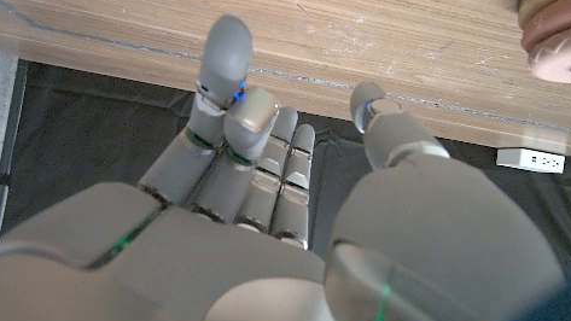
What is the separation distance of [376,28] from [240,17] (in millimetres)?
141

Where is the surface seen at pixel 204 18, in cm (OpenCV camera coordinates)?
(-9.3, -14.9, 30.2)

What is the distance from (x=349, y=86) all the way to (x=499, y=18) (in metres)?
0.23

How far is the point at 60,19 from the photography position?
35.6 centimetres

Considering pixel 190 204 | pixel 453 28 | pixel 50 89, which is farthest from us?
pixel 50 89

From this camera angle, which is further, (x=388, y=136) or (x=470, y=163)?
(x=470, y=163)

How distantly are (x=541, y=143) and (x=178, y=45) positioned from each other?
0.81 m

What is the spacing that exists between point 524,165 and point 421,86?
58.5 cm

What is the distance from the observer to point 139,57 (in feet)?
1.50

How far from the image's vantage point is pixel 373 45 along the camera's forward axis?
312mm

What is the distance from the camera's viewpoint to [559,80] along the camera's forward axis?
8.07 inches

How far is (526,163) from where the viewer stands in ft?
2.53

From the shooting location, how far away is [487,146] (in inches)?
31.33

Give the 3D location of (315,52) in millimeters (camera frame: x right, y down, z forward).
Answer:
(38, -129, 352)

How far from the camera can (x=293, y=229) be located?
11.8 cm

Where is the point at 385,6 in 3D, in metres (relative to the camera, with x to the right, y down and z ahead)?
(0.087, -0.125, 0.242)

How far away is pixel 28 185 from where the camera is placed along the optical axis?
2.083ft

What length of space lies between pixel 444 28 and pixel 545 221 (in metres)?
0.87

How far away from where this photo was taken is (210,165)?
9.9cm

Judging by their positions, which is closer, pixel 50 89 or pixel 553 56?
pixel 553 56

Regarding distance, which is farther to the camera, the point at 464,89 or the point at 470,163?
the point at 470,163

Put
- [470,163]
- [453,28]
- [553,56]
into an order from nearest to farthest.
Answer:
[553,56] → [453,28] → [470,163]

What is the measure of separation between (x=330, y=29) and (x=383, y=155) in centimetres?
23.8
